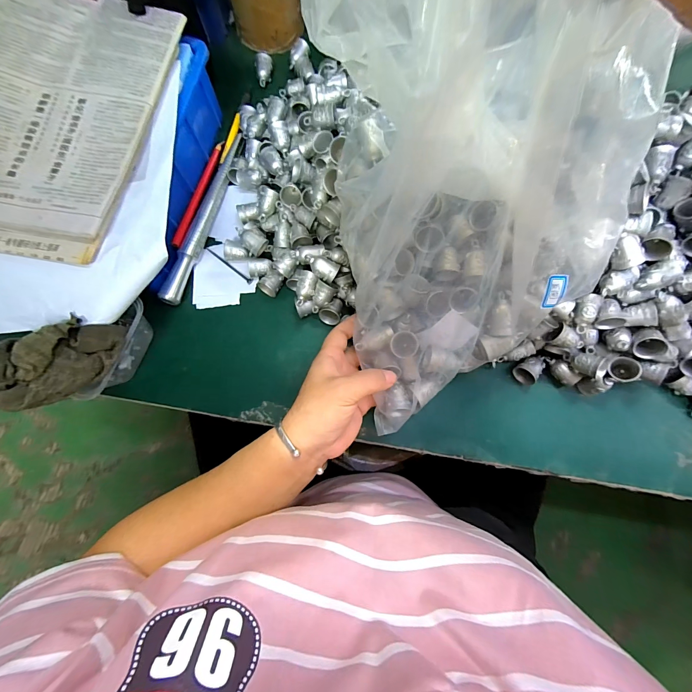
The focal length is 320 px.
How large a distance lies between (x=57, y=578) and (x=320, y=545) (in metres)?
0.171

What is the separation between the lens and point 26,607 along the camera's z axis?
18.1 cm

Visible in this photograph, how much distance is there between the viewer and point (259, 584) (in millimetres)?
182

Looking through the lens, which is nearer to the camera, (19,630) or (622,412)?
(19,630)

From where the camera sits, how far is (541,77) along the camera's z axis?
0.148m

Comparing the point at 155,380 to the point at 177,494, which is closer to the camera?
the point at 177,494

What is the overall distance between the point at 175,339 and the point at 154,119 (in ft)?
0.733

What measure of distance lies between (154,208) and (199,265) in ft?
0.316

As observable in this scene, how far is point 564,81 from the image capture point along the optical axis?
5.80 inches

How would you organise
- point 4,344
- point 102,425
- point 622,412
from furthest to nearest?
point 102,425 → point 622,412 → point 4,344

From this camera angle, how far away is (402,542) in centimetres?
22.2

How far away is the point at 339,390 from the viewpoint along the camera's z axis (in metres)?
0.244

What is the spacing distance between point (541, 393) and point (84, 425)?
1.277 meters

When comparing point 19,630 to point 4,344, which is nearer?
point 19,630

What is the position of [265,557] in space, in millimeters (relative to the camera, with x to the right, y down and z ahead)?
(-51, 134, 200)

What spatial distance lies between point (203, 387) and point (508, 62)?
0.363 meters

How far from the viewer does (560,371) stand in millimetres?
341

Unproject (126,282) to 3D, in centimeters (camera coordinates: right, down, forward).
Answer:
(-20.4, -5.9, 29.4)

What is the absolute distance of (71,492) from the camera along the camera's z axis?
3.421 ft

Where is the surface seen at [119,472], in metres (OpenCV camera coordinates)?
(-0.748, 0.417, 1.047)

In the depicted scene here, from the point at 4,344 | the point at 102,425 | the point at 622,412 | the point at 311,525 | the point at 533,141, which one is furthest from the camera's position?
the point at 102,425

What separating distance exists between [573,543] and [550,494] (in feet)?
0.442

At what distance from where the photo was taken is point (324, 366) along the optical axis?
0.889 feet
